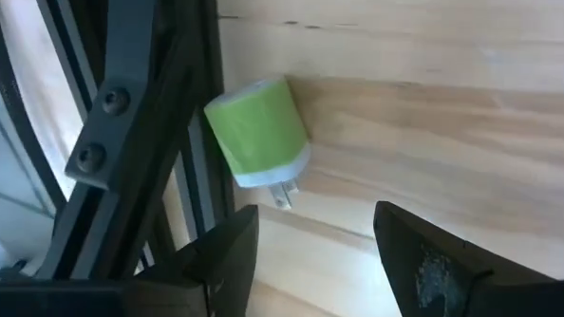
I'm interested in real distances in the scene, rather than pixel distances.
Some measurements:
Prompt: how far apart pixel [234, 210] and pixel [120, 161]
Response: approx. 93 millimetres

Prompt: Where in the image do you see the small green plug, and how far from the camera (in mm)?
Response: [259, 132], 121 millimetres

